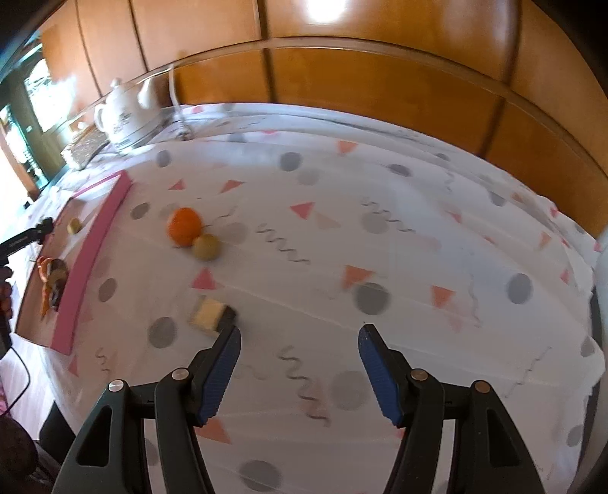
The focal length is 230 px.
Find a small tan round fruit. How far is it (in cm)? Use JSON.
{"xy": [205, 246], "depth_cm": 20.5}
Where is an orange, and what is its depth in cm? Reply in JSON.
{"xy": [184, 227], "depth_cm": 20.8}
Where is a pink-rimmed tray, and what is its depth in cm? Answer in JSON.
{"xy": [113, 191], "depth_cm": 25.8}
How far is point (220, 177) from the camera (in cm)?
28.6
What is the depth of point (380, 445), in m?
0.124
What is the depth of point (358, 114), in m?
0.323
